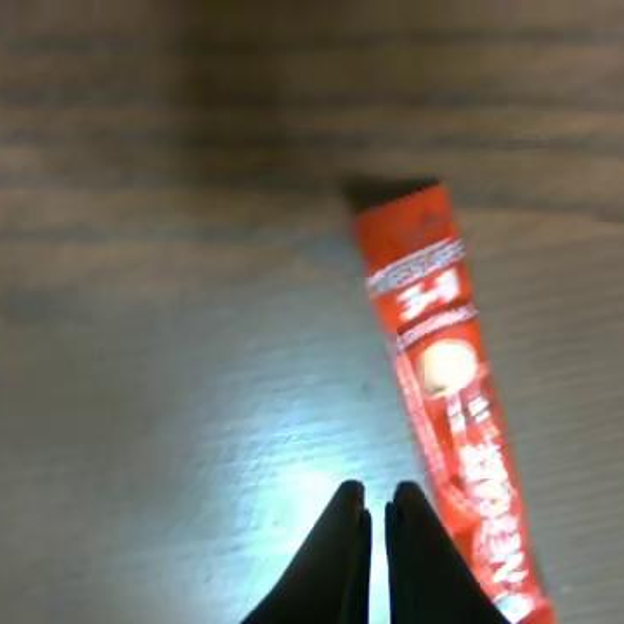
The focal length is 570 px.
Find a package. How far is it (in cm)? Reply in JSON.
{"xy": [416, 283], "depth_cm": 15.5}
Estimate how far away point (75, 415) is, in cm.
16.1
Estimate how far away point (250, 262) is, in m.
0.16
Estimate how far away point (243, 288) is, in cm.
16.1
